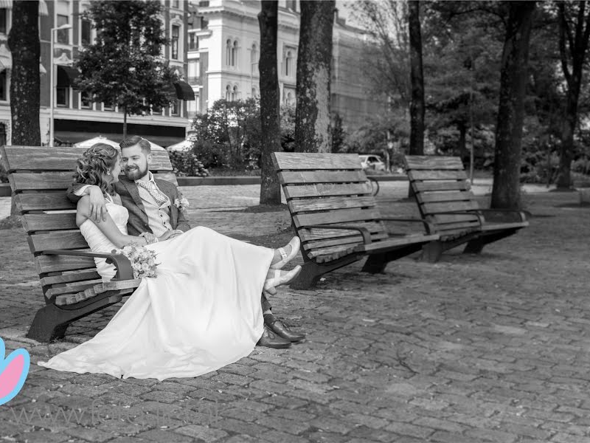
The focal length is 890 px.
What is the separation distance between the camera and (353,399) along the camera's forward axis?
4.81 meters

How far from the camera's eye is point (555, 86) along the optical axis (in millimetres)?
43480

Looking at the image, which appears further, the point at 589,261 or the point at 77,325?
the point at 589,261

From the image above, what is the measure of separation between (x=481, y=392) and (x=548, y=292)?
392 cm

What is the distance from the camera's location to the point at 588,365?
234 inches

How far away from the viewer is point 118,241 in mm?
5642

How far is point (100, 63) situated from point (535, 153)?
77.5 ft

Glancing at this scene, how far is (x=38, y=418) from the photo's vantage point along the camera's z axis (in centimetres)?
409

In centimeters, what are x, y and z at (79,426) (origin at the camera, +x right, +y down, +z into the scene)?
(-97, 92, 401)

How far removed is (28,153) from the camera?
5.73 m

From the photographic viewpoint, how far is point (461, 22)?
3150 cm

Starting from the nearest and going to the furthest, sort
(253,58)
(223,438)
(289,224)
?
(223,438) → (289,224) → (253,58)

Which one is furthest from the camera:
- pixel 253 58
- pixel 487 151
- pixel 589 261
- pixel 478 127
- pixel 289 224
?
pixel 253 58

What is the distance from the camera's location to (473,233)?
423 inches

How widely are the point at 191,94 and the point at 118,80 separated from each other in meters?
12.9

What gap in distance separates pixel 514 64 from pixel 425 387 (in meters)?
13.1

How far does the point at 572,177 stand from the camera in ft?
156

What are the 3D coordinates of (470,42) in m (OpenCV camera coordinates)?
(7.53, -7.69, 38.45)

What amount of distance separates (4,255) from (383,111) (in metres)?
41.7

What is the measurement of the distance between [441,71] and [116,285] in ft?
117

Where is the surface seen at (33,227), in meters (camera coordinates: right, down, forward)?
(-1.62, 0.03, 5.51)

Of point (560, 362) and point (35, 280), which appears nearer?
point (560, 362)

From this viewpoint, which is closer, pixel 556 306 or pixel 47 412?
pixel 47 412
